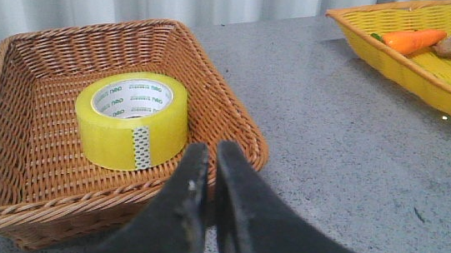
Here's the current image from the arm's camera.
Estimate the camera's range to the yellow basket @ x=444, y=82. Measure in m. Depth: 0.460 meters.
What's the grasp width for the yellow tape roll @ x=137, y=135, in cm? The yellow tape roll @ x=137, y=135: about 10.2 centimeters.
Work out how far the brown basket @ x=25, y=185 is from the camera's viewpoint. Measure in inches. The camera is 14.5 inches from the brown basket @ x=25, y=185.
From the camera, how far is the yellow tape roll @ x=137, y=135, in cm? Roughly 37.4 centimeters from the viewpoint.
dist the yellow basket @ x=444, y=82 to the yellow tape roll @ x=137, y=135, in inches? Just about 13.4 inches.
